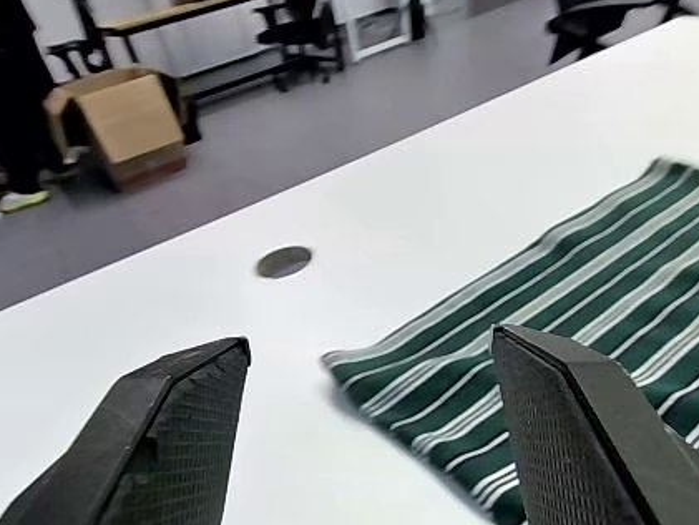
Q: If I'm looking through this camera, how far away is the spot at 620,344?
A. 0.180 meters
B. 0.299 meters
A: B
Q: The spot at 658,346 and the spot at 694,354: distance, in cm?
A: 1.8 centimeters
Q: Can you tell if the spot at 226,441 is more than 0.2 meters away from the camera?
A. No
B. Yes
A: A
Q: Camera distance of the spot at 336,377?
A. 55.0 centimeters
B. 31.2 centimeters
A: B
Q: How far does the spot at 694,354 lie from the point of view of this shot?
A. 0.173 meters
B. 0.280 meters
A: B
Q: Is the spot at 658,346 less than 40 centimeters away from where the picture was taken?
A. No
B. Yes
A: B
